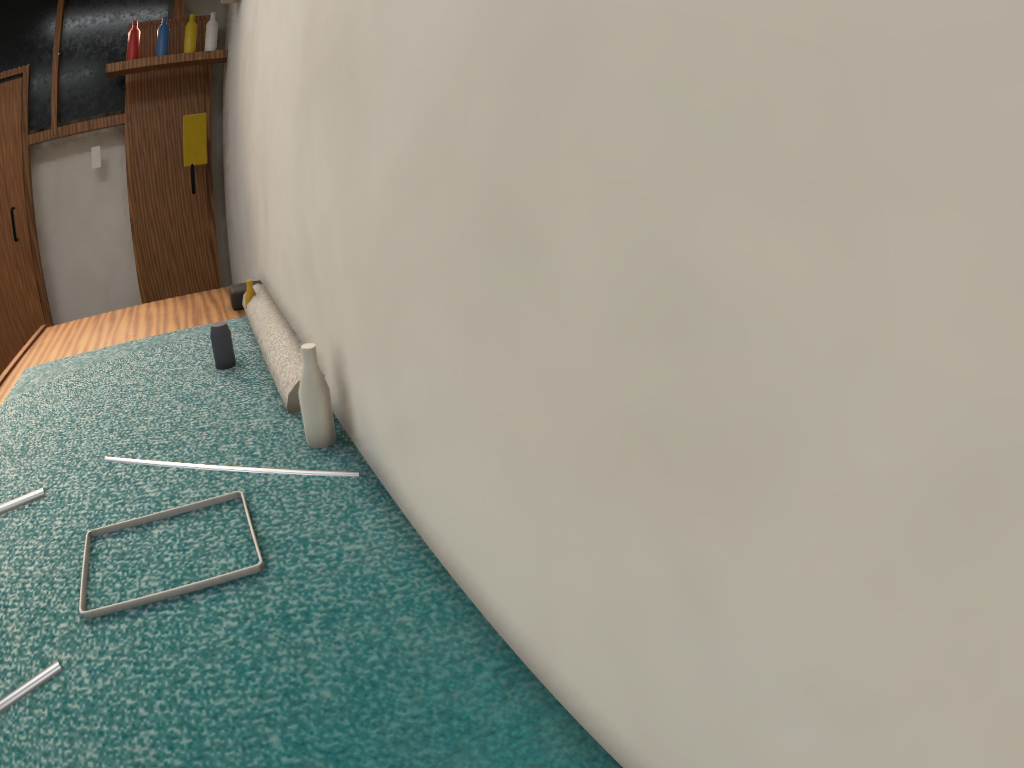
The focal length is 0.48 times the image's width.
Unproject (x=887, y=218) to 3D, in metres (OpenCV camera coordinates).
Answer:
(0.109, -0.048, 0.108)

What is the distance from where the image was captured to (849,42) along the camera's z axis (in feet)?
0.320

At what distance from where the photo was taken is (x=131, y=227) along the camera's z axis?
7.120 feet

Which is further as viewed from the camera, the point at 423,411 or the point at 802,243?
the point at 423,411

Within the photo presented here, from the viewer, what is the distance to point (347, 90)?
1.422 ft

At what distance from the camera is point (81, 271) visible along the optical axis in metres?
2.160

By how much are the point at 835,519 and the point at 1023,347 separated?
87 millimetres

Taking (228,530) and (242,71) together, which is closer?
(228,530)

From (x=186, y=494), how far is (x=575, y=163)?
0.596 meters

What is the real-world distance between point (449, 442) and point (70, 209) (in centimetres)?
324.6

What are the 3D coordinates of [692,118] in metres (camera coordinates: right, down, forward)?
(0.066, -0.097, 0.154)

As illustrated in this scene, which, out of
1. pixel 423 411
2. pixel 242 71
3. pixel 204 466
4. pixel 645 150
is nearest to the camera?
pixel 645 150

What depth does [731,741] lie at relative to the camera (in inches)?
7.56

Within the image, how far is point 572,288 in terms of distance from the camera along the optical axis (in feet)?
0.757

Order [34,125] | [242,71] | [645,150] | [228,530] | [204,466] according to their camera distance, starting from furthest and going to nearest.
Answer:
[34,125], [242,71], [204,466], [228,530], [645,150]

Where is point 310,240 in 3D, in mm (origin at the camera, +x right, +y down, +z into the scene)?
(-296, -211, 660)

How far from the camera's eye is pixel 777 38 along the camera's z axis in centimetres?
11.6

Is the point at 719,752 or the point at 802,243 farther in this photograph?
the point at 719,752

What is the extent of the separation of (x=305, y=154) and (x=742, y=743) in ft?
2.601

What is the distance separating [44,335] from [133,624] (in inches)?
53.61

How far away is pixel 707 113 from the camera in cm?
14.8

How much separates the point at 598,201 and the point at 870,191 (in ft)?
0.386

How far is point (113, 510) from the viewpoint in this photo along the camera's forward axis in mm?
469
